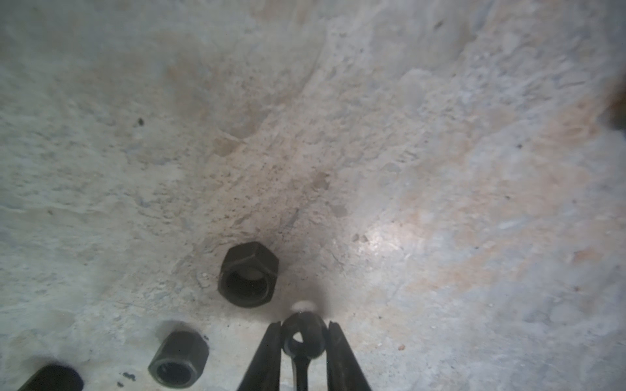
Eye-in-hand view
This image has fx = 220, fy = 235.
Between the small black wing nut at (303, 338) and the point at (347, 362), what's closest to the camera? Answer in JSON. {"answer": "point at (347, 362)"}
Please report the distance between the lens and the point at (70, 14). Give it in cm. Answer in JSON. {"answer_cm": 6.0}
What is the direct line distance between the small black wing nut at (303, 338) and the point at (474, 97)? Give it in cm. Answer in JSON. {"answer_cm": 10.2}
